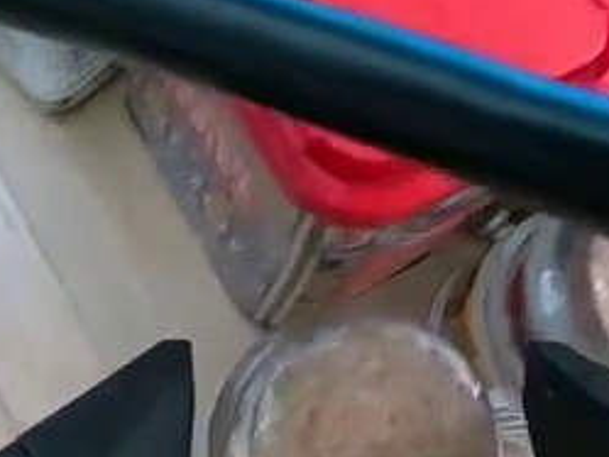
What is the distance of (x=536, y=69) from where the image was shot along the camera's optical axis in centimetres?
8.8

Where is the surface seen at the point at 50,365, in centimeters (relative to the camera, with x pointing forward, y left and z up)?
(19.4, 6.3, -3.4)

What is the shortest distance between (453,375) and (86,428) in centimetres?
5.7

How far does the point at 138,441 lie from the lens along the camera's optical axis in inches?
3.07

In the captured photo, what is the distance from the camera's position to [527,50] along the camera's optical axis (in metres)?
0.089

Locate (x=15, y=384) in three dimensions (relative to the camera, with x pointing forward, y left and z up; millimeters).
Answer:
(191, 71, -38)

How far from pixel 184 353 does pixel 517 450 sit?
95 mm

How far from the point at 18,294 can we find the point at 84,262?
0.059 feet

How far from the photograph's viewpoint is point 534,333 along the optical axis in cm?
12.0

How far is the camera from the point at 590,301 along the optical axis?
0.111 meters

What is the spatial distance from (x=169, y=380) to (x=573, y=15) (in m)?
0.062

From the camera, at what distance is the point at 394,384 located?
113 mm

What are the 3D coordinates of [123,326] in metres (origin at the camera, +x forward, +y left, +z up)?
(0.199, 0.046, -0.025)

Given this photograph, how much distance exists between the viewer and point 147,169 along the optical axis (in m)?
0.212

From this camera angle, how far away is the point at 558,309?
116mm

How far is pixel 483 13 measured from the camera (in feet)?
0.291
